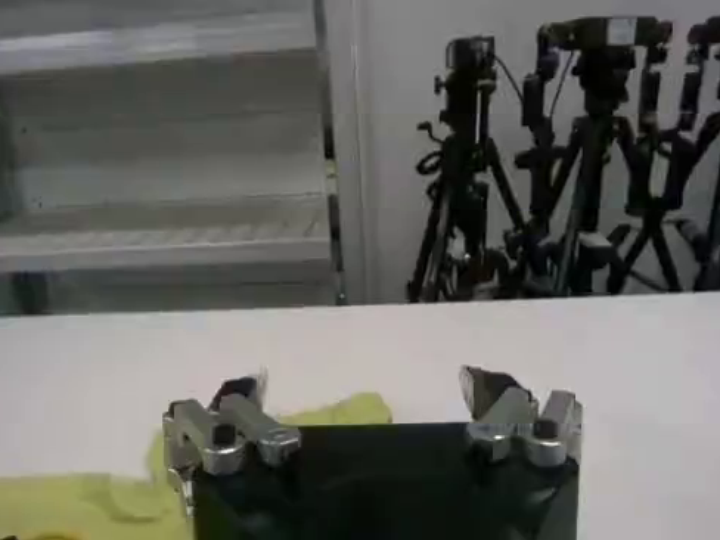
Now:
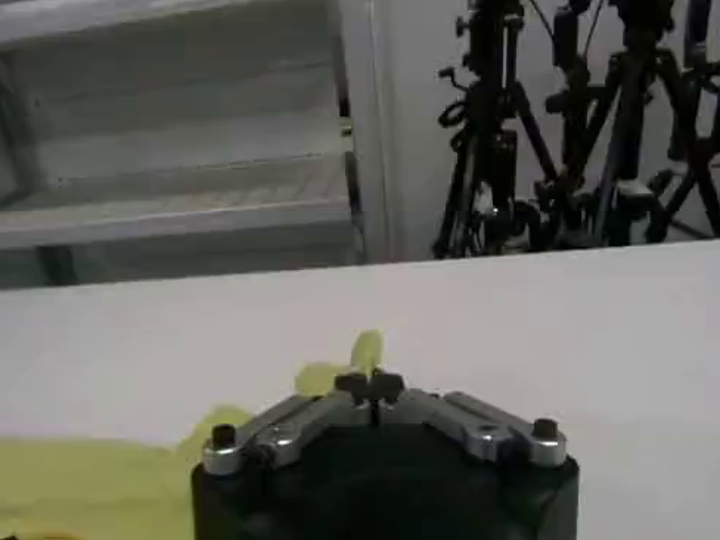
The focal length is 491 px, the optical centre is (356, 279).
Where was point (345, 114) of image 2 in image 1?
[330, 158]
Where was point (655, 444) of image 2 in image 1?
[602, 473]
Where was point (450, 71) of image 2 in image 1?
[428, 125]
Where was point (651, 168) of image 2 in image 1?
[610, 222]
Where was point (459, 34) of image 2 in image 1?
[436, 92]
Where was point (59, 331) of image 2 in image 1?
[51, 358]
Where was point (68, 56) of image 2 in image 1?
[59, 88]
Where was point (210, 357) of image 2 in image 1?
[201, 388]
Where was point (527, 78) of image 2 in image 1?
[498, 135]
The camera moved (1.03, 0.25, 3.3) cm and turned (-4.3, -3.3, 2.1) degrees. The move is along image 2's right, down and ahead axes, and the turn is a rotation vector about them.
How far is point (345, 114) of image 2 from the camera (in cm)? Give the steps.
Same point in image 1: (330, 158)
Lens distortion: small
Without the rotation = (330, 158) rotated by (4.3, 3.3, -2.1) degrees = (353, 119)
Disparity in x = 353 - 345 = 8 px, too small to triangulate
Depth by eye ~ 69.6 cm
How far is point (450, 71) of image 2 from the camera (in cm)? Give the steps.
Same point in image 1: (428, 125)
Lens distortion: small
Without the rotation = (428, 125) rotated by (4.3, 3.3, -2.1) degrees = (453, 78)
Disparity in y = 78 - 71 = 7 px, too small to triangulate
Depth by eye ~ 93.3 cm
